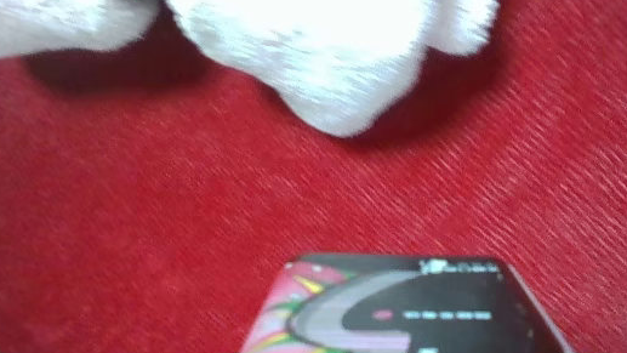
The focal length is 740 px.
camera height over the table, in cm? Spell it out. twenty-seven centimetres
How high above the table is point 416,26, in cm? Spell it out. seven centimetres
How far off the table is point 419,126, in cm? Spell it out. zero centimetres
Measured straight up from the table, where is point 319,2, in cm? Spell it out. seven centimetres
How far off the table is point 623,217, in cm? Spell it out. zero centimetres
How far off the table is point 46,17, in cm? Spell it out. six centimetres
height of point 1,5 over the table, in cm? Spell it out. six centimetres
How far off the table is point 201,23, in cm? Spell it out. six centimetres
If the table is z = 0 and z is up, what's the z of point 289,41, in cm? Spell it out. seven centimetres
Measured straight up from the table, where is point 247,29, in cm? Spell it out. seven centimetres
